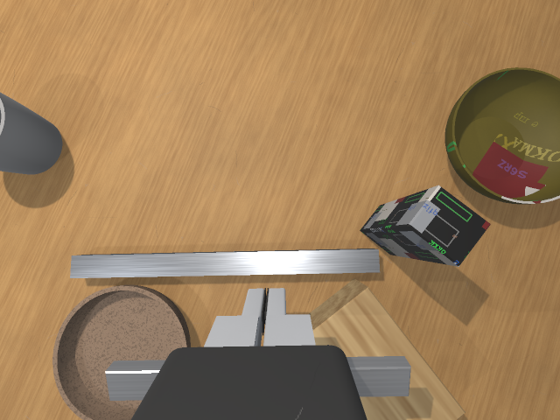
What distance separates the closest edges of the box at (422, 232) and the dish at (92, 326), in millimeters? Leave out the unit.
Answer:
139
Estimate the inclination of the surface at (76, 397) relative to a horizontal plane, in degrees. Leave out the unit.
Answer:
84
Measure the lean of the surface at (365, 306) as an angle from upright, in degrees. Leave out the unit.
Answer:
90
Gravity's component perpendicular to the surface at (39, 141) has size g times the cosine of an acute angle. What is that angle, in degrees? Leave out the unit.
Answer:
85
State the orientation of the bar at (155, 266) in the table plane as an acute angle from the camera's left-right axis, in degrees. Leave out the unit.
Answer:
1
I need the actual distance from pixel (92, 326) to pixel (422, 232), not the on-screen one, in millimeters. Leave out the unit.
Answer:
222
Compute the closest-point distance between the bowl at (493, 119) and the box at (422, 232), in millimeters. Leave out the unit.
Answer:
42
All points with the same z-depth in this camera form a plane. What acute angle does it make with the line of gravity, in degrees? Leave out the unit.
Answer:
84
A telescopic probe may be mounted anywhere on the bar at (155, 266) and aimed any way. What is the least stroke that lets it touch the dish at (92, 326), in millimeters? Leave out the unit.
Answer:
5
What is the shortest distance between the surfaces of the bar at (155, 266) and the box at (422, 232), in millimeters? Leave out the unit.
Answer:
4
